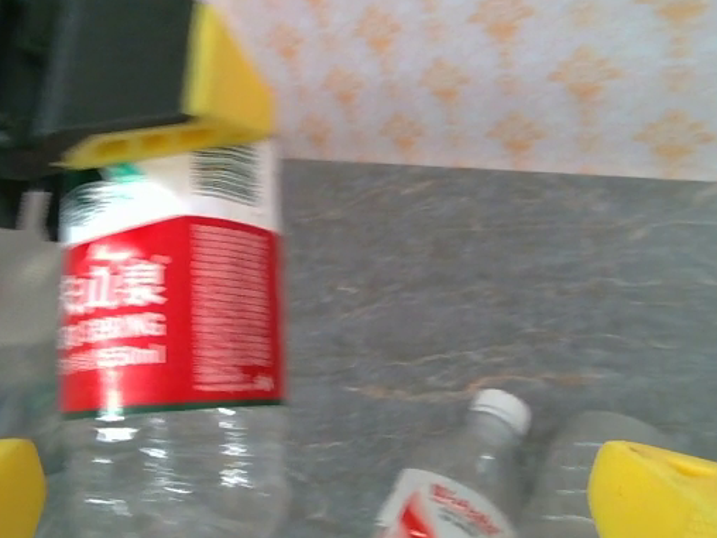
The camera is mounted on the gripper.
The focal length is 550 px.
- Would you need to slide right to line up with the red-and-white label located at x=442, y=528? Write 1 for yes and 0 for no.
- 1
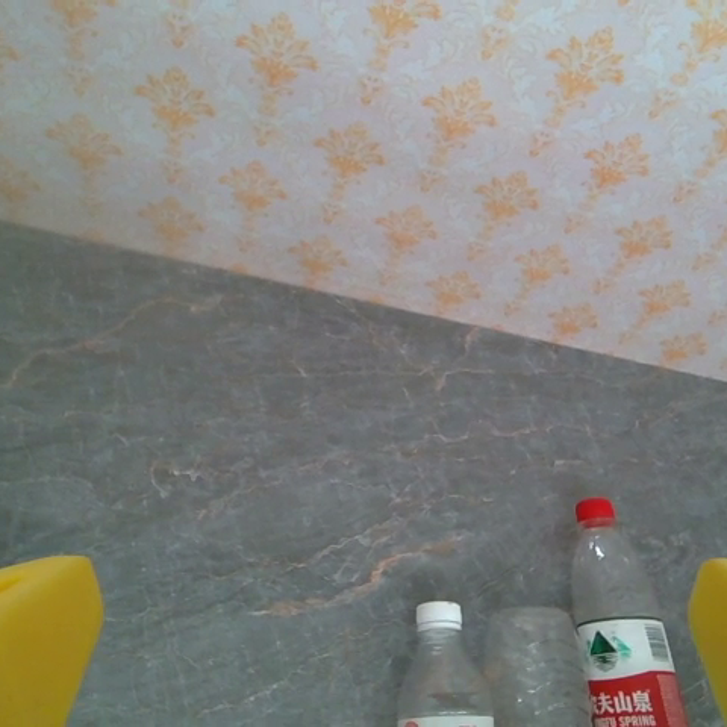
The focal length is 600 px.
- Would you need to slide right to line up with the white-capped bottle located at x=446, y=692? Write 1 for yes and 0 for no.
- 1
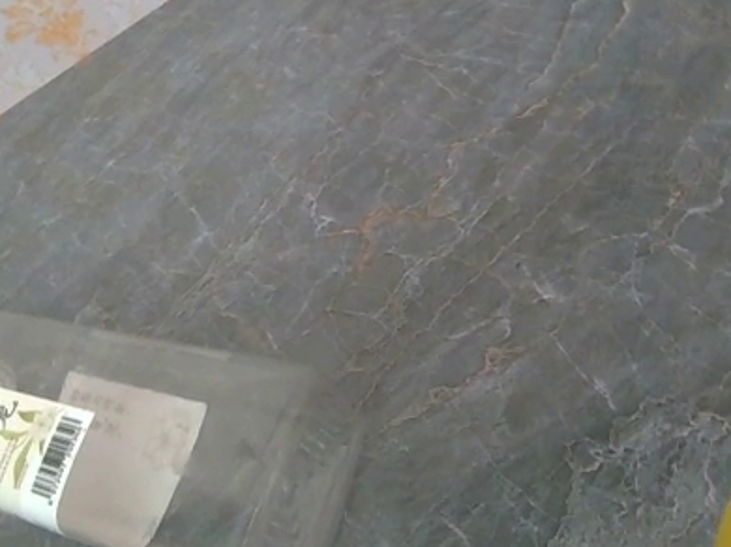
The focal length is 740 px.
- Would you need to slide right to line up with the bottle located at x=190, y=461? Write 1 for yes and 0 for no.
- 0
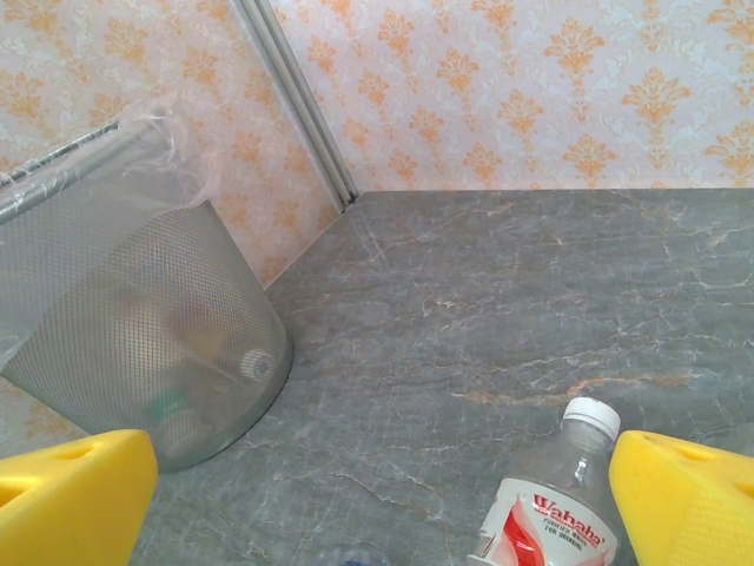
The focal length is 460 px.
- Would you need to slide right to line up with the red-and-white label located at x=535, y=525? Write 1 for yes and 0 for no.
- 1
